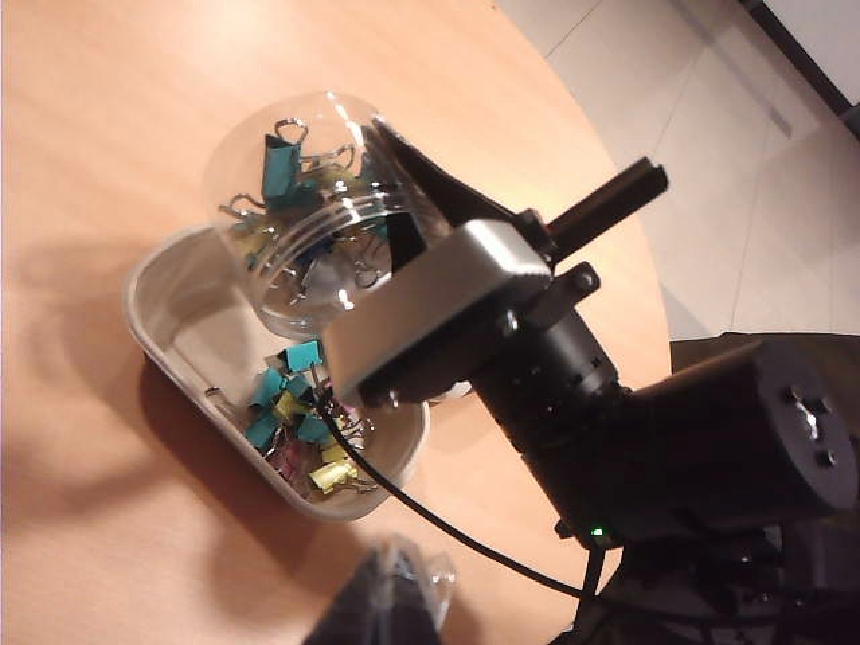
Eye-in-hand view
1. The paper tray seen at 168,276, left or right of the fingertips, and how much, in m? No need to be exact.
0.15 m to the left.
2. How far into the scene is the paper tray seen at 168,276, counting from the camera, in m? No need to be exact.
0.35 m.
